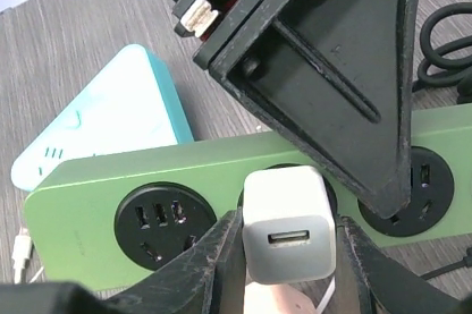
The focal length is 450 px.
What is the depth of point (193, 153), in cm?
16.5
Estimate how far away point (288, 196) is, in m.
0.14
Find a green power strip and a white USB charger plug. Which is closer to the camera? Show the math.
Green power strip: pixel (70, 208), depth ≈ 15.4 cm
White USB charger plug: pixel (288, 210), depth ≈ 13.3 cm
Compare the depths: 13.3 < 15.4
Closer: white USB charger plug
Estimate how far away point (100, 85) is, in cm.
31.4
